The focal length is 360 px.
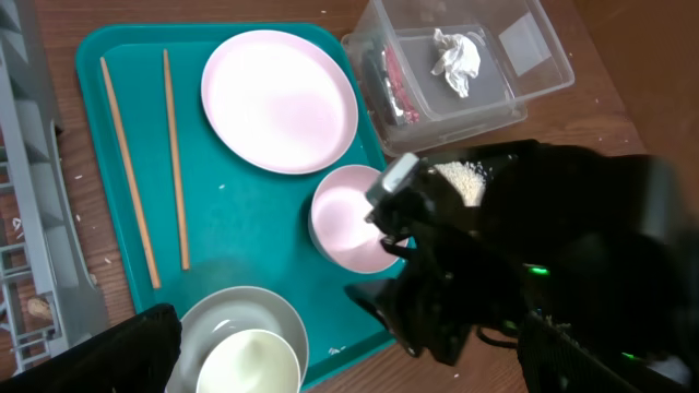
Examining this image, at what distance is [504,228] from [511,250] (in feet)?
0.03

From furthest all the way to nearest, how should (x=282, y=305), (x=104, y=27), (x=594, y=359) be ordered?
(x=104, y=27) → (x=282, y=305) → (x=594, y=359)

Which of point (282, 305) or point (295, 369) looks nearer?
point (295, 369)

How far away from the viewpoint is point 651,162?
12.8cm

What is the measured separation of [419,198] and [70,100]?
353mm

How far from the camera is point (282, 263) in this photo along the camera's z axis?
1.259 feet

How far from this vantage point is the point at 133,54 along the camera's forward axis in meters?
0.38

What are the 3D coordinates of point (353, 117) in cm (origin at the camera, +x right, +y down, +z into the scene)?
(0.4, -10.2, 45.1)

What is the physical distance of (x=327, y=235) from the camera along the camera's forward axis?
0.40 meters

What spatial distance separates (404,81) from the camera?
0.40 meters

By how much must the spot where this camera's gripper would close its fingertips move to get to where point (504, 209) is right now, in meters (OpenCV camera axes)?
(0.069, -0.029, 0.061)

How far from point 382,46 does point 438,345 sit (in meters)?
0.35

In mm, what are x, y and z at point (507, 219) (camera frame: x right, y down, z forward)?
(68, 10, 152)

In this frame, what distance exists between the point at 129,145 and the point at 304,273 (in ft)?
0.72

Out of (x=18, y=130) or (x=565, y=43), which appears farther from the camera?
(x=565, y=43)

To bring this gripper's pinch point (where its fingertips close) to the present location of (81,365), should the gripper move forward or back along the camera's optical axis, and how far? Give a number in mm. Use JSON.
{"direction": "back", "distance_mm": 33}

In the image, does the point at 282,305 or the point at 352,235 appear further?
the point at 352,235

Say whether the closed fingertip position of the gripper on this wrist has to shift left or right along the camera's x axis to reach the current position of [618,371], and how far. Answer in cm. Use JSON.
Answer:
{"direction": "right", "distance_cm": 4.9}

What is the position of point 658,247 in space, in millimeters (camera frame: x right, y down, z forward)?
(107, 17, 122)

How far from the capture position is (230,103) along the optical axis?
400 mm

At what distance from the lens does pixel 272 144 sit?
0.41m

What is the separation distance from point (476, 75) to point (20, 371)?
65.9 centimetres

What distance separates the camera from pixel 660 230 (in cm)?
11.9

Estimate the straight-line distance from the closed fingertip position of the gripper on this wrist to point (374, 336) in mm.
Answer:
332

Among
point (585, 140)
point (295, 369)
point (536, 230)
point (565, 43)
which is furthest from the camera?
point (565, 43)

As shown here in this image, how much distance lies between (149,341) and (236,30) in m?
0.43

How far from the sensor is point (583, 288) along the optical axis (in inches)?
5.82
